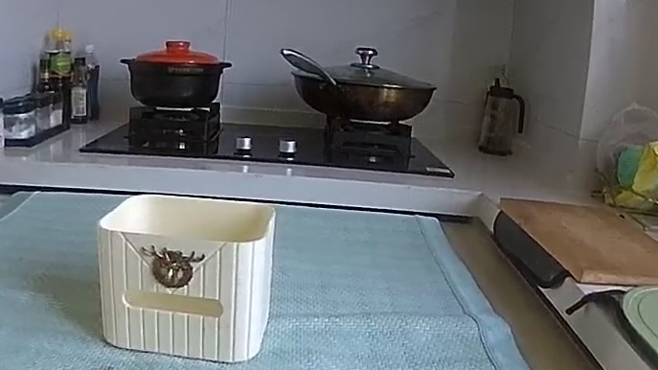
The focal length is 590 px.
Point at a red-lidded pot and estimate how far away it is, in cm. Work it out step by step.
Position in the image: (177, 74)
Edge pixels: (129, 74), (221, 74)
Size in pixels = 221 − 129 = 92 px
Actual size ≈ 20.8 cm
Distance from the camera = focal length × actual size / size in pixels = 590 × 20.8 / 92 = 133.4 cm
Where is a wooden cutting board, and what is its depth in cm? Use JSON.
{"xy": [592, 242], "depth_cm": 72.3}
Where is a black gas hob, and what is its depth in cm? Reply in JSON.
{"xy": [177, 134], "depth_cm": 127.6}
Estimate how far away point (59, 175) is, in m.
1.070
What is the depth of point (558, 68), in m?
1.167
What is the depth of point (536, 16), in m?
1.286
